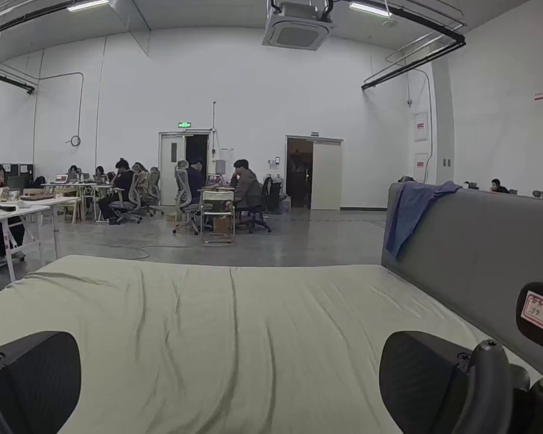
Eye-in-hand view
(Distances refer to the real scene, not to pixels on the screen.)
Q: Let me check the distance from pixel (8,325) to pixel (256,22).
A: Roughly 817.4 cm.
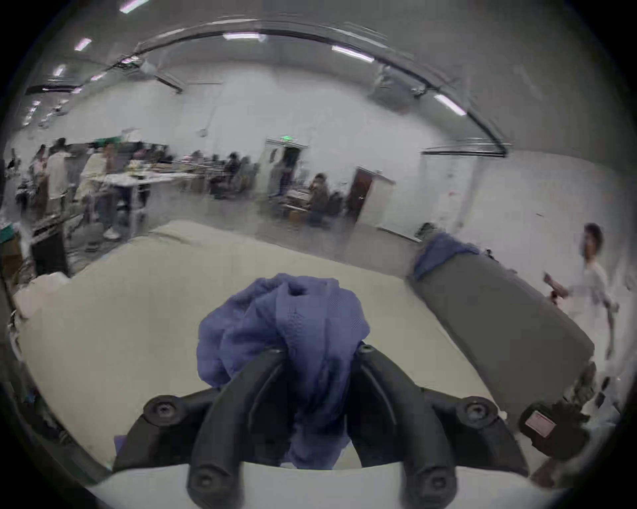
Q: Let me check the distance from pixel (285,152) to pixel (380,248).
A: Roughly 477.5 cm.
